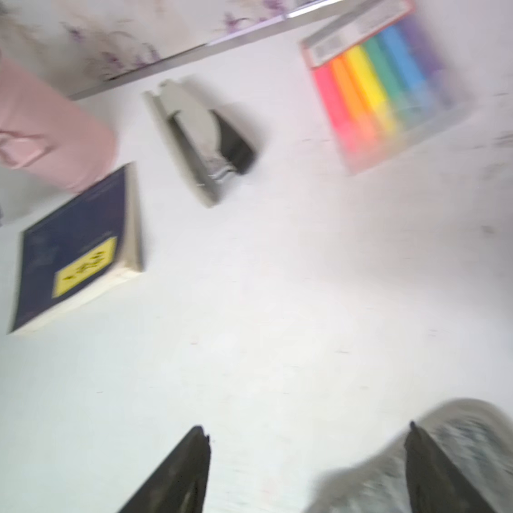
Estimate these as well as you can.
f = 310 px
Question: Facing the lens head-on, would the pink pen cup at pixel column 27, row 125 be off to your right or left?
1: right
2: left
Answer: 1

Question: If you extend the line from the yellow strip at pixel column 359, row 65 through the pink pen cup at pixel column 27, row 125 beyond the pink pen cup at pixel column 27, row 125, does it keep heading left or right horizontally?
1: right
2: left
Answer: 2

